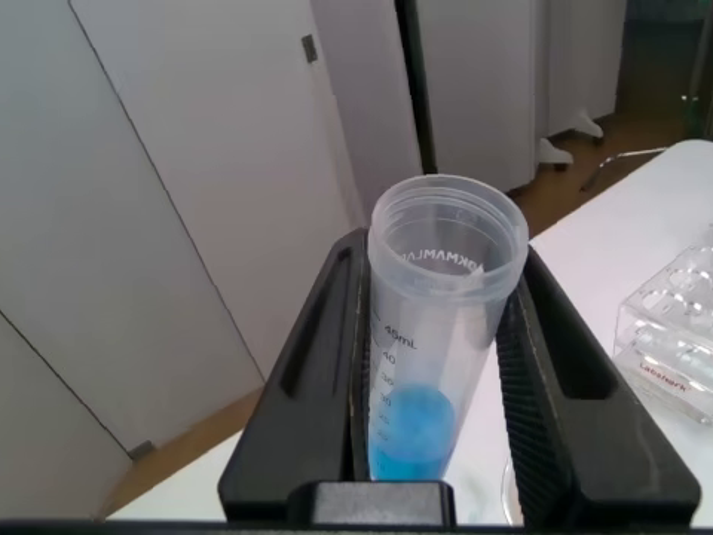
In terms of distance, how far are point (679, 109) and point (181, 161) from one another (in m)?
2.251

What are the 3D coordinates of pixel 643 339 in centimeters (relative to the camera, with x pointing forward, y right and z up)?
(35.2, 21.9, -5.5)

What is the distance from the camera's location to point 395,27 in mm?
1042

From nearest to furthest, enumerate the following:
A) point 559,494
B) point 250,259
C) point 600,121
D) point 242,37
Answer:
point 559,494, point 242,37, point 250,259, point 600,121

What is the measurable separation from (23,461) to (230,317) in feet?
1.753

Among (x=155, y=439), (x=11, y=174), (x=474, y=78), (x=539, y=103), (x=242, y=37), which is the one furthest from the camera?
(x=539, y=103)

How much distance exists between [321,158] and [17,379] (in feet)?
2.658

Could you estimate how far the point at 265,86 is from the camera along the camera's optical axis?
0.899m

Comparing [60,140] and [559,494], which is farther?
[60,140]

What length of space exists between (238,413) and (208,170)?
73.6cm

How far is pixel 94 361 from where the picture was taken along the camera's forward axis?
118.1cm

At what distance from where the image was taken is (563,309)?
0.093m

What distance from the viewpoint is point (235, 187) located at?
1.049m

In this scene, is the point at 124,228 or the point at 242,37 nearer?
the point at 242,37

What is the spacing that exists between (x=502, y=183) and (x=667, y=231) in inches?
53.83

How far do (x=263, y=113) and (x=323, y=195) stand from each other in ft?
0.651

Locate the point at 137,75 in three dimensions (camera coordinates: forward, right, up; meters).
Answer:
(0.933, -0.417, 0.367)

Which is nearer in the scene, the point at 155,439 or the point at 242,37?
the point at 242,37

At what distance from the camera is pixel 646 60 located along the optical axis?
263.4cm

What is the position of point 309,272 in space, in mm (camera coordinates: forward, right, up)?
(1154, -110, -12)

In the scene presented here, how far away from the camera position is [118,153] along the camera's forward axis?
3.291ft

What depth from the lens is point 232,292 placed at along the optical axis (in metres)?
1.251

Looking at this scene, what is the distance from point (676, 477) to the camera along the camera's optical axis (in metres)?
0.062
